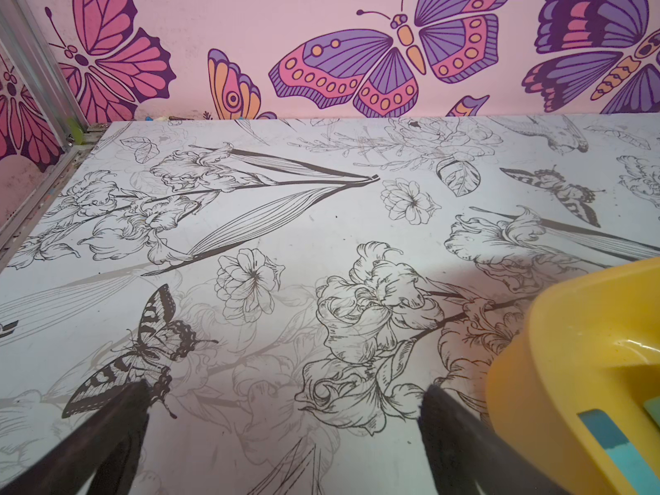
Do you know how far the fingertips are from the yellow tray at [602, 351]? 22.0 cm
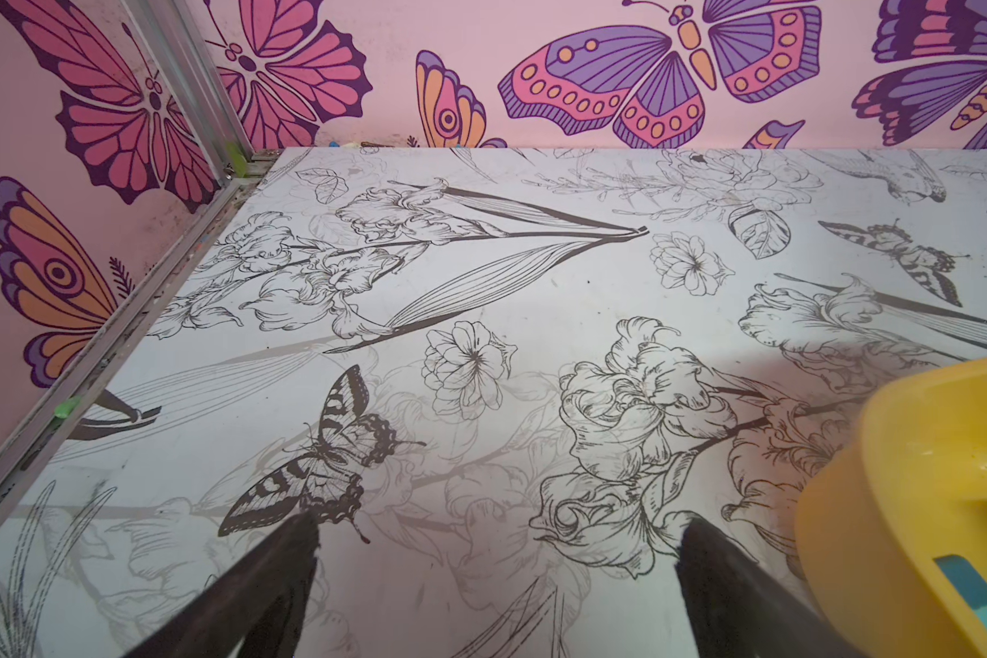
Do you know how far the fingertips are from the yellow tray at [941, 483]? 21.8 cm
